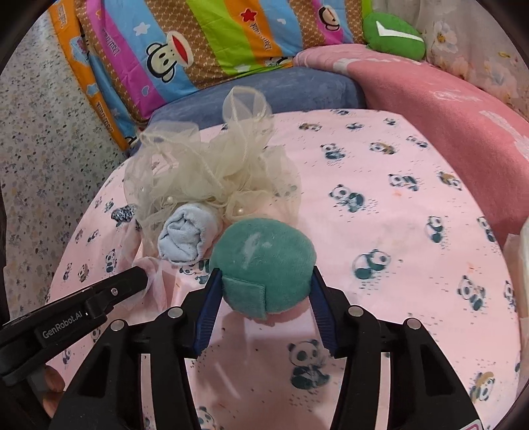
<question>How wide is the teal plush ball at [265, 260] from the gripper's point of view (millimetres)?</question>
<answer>56</answer>
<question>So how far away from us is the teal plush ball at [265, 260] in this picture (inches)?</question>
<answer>4.2</answer>
